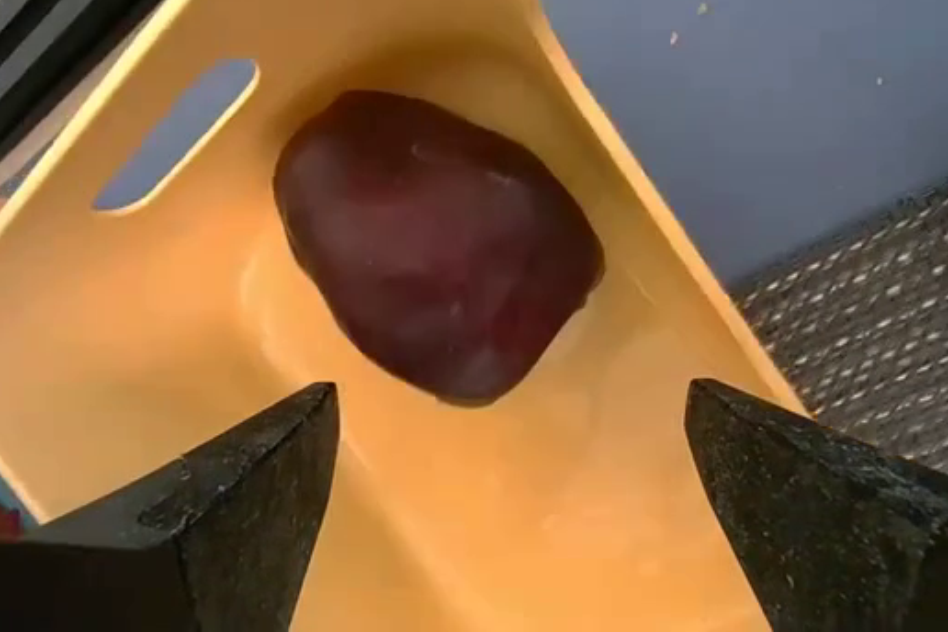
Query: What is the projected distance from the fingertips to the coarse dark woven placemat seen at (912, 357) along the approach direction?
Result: about 3.6 cm
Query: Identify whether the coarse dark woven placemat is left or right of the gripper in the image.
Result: right
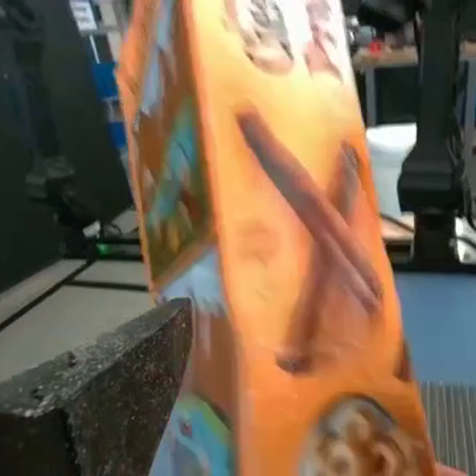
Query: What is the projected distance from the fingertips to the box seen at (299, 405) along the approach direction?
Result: about 0.6 cm
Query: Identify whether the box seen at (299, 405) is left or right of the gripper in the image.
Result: left
